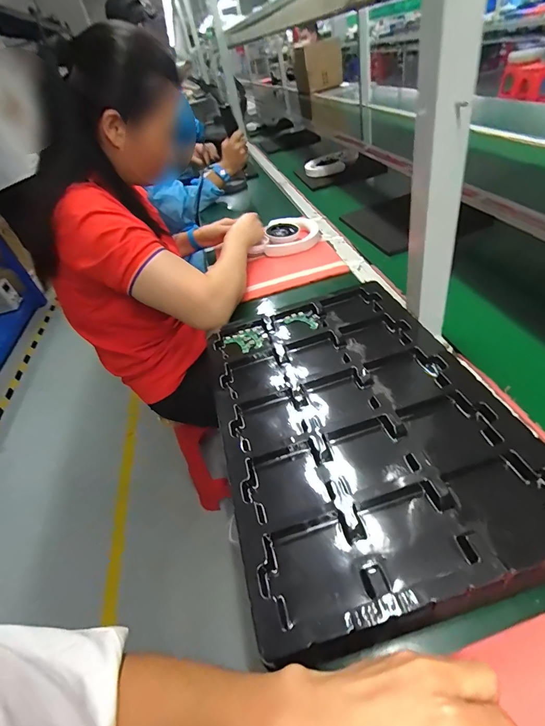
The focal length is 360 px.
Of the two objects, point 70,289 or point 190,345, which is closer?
point 70,289

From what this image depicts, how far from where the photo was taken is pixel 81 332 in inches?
30.59

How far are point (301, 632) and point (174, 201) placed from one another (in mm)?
1225

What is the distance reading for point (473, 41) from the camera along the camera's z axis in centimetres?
33.2

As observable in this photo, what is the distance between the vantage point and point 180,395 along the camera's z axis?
902 mm

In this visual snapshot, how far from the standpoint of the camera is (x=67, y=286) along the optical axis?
681 millimetres

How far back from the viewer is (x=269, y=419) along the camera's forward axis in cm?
47.3

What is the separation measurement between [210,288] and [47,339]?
2172 mm

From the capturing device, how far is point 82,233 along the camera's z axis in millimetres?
609

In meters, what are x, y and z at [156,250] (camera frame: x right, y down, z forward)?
(-0.202, -0.196, 0.630)

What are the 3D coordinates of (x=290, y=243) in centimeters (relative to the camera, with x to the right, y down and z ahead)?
(4.5, -28.8, 87.4)

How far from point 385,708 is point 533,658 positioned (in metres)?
0.151

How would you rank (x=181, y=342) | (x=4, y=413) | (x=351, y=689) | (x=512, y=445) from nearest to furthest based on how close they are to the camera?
(x=351, y=689) → (x=512, y=445) → (x=181, y=342) → (x=4, y=413)

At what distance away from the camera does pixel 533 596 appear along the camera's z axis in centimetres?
30.0

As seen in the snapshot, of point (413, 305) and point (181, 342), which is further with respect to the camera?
point (181, 342)

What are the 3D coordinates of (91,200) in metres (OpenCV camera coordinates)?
(-0.301, -0.269, 0.602)

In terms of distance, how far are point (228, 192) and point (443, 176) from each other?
42.96 inches

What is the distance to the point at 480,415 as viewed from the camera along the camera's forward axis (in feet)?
1.314

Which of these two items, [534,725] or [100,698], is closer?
[534,725]

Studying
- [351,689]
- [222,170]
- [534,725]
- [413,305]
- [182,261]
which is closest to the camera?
[351,689]

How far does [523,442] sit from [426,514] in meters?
0.119

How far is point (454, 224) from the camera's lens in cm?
44.5

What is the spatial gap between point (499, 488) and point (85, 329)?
76.4cm
